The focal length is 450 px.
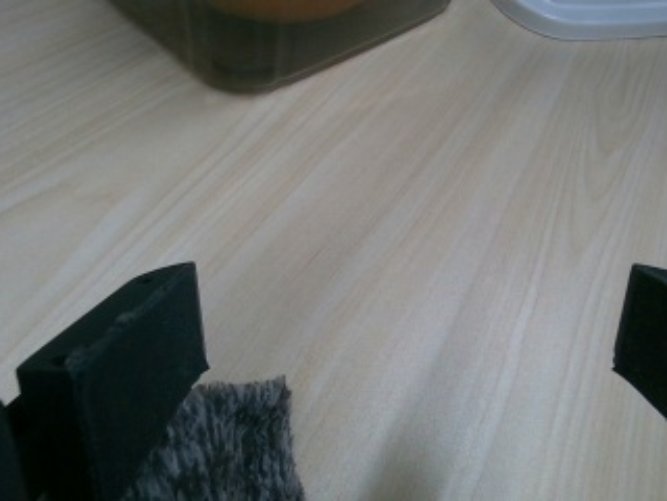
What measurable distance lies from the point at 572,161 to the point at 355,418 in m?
0.180

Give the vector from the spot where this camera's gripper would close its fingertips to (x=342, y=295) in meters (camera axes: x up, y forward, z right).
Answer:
(-0.009, 0.054, -0.015)

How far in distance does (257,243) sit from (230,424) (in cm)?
7.4

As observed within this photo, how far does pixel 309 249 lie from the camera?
6.93 inches

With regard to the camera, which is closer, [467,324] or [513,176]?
[467,324]

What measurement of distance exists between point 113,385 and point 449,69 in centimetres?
25.1

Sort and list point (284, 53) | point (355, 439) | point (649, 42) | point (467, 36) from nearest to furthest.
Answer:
point (355, 439), point (284, 53), point (467, 36), point (649, 42)

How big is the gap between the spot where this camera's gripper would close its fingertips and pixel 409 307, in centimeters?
5.8

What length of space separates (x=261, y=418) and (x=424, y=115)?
0.173 metres

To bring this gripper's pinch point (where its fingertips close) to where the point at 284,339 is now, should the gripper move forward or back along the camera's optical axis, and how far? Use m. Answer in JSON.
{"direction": "forward", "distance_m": 0.042}

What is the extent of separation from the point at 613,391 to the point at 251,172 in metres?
0.166

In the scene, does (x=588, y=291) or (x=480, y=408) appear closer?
(x=480, y=408)

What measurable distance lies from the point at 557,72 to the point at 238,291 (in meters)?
0.249

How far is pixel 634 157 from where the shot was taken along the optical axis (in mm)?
242

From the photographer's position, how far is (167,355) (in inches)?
3.24

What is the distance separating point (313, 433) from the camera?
0.454 feet

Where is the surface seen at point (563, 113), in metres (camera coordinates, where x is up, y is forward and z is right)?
(0.080, 0.254, 0.135)

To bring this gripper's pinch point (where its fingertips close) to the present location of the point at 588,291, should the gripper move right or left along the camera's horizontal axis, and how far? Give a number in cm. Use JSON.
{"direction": "right", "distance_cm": 9.0}

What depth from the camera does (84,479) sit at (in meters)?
0.064

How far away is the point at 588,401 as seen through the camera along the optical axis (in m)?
0.156

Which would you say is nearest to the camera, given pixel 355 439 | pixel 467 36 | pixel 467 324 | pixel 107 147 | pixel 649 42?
pixel 355 439

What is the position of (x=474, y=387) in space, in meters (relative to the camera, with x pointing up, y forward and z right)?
(-0.047, 0.153, 0.049)

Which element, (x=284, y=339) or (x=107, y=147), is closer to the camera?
(x=284, y=339)

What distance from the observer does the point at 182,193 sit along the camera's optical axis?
0.598ft

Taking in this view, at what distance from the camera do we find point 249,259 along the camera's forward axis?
17.0 cm

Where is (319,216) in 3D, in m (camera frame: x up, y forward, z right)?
(0.014, 0.186, -0.005)

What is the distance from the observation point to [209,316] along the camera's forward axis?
0.508 feet
